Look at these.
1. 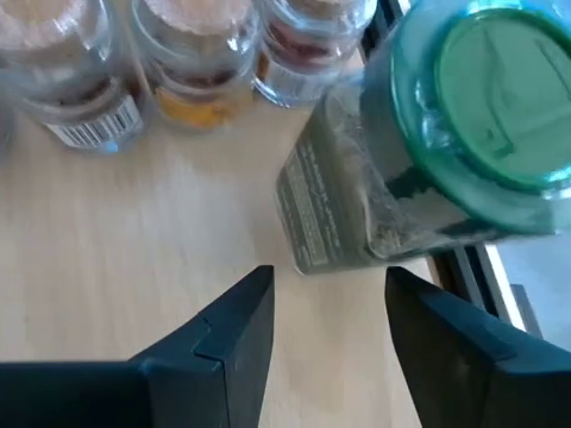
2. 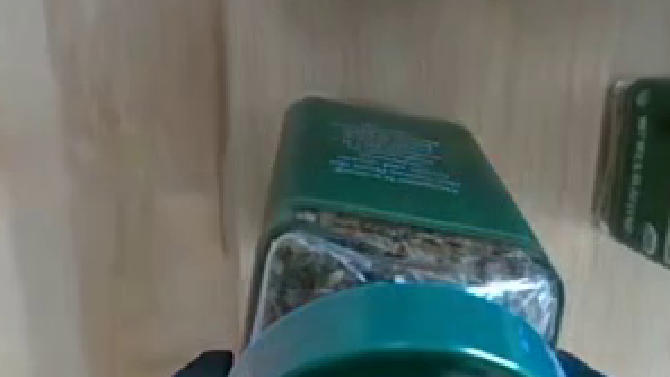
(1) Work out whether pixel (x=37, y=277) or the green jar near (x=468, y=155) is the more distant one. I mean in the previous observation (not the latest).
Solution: pixel (x=37, y=277)
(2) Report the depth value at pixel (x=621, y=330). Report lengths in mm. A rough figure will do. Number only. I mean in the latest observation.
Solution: 212
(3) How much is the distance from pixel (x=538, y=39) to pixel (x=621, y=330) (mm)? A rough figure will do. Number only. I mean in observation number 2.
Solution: 89
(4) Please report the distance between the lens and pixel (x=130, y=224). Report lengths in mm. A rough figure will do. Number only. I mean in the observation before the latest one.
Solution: 150
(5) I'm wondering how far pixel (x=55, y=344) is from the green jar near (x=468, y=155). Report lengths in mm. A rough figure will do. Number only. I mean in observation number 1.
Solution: 146
